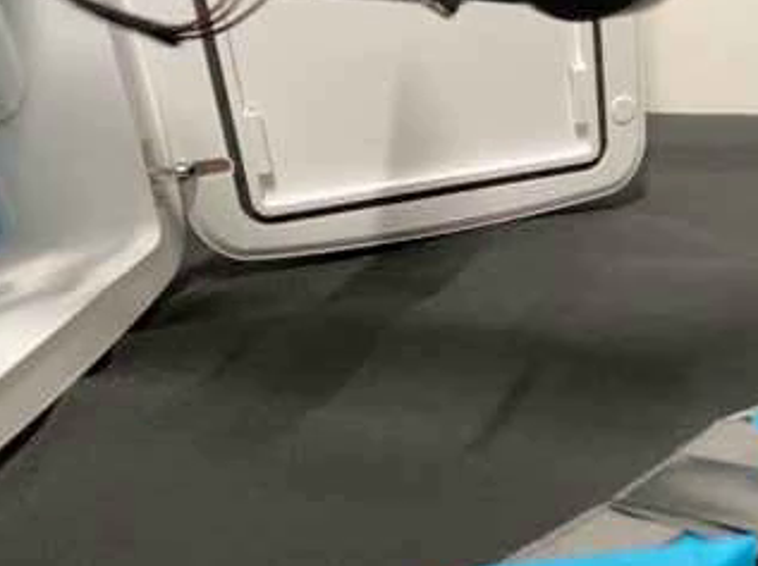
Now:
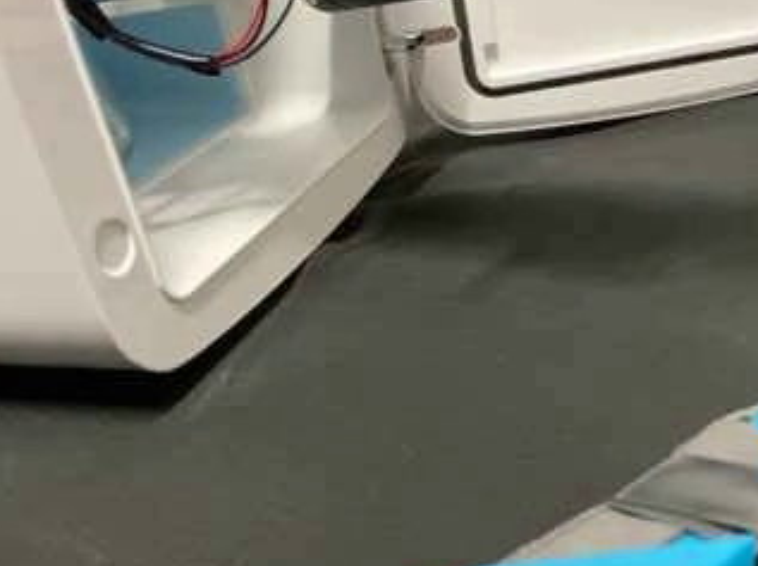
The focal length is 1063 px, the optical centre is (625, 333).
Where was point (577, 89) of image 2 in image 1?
[354, 215]
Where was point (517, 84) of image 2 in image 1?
[293, 212]
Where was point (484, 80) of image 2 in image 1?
[259, 208]
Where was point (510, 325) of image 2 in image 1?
[264, 460]
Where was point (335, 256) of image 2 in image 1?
[92, 391]
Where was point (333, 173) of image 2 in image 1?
[92, 306]
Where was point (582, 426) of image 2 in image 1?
[322, 562]
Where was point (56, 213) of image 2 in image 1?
out of view
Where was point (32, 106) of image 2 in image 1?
out of view
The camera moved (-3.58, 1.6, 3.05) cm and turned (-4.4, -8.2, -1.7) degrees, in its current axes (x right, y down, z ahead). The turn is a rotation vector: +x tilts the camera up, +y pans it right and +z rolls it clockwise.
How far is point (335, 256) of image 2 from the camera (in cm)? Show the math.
Match in image 1: (92, 391)
Lens distortion: too large to triangulate
Estimated depth ≈ 46.1 cm
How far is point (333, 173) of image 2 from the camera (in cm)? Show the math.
Match in image 1: (92, 306)
Lens distortion: too large to triangulate
Estimated depth ≈ 47.8 cm
